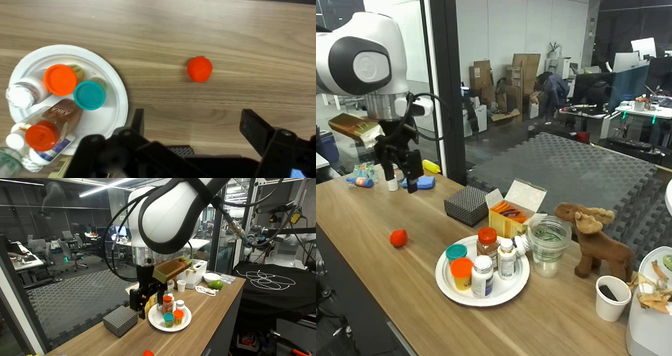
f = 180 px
Prompt: Range to the white plate seen at x=123, y=99, in cm?
Response: 34.1 cm

Prompt: Tell me the distance from the camera to the red-capped bottle seen at x=55, y=124. Report lengths in cm.
Response: 27.2 cm

Prompt: Say the depth of the teal-lidded cup seen at x=89, y=95. Report lengths in cm.
Response: 30.1 cm

Prompt: How far from the camera would you say the orange-lidded cup seen at x=60, y=80 is, in cm?
Response: 29.3 cm

